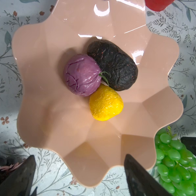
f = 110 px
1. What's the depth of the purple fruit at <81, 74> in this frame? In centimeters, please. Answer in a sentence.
I'd say 14.4 cm.
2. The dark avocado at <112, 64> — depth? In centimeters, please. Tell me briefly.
16.6 cm.
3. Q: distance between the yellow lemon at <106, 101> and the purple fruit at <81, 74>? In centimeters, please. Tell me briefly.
Somewhere around 5.1 cm.
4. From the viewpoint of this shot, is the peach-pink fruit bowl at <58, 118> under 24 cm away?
yep
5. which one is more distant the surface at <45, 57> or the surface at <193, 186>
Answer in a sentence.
That's the surface at <193, 186>.
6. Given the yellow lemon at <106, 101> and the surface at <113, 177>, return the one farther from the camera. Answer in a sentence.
The surface at <113, 177> is deeper.
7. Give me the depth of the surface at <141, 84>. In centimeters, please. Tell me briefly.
Roughly 22.4 cm.
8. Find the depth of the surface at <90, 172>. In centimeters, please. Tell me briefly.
Roughly 14.5 cm.
